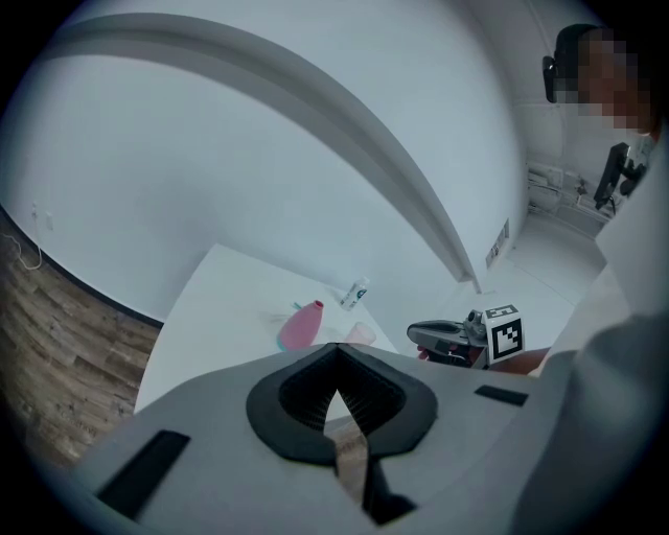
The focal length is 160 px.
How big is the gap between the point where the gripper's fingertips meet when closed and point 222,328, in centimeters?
34.0

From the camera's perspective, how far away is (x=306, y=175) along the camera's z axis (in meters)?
0.592

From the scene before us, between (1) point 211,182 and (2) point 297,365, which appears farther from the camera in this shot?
(1) point 211,182

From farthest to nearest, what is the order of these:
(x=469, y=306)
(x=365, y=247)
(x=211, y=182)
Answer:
(x=469, y=306), (x=365, y=247), (x=211, y=182)

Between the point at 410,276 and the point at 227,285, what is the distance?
3.721 ft

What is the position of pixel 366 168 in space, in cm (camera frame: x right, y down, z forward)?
(12.8, -45.7, 65.8)

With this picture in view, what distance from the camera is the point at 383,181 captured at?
71.5 centimetres

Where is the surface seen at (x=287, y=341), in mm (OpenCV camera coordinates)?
(-121, 178, 345)

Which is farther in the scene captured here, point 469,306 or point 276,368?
point 469,306

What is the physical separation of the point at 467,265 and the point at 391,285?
0.894m

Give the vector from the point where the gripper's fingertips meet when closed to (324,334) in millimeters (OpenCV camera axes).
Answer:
(-55, 174, 386)

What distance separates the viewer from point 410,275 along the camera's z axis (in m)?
1.126

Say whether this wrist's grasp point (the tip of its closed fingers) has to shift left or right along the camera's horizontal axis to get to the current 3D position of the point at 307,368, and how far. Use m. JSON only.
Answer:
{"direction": "left", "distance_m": 0.025}

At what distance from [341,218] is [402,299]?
0.880 meters

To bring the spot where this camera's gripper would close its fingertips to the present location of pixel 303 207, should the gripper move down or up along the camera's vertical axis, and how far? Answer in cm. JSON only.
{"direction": "up", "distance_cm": 31.2}

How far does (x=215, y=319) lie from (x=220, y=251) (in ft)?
1.076

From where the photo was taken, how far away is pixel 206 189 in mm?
473

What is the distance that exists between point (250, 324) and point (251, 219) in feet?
1.450

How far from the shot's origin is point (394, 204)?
2.618 ft

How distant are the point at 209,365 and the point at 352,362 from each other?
0.998 feet

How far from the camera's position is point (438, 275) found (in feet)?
4.223

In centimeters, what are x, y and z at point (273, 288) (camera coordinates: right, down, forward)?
(-23.7, 8.1, 54.3)

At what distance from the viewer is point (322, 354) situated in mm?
91

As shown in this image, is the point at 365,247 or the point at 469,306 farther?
the point at 469,306

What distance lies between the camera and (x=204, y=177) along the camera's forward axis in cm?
44.8

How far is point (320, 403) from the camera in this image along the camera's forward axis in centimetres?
8.3

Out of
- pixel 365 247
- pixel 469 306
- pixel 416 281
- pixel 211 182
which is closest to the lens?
pixel 211 182
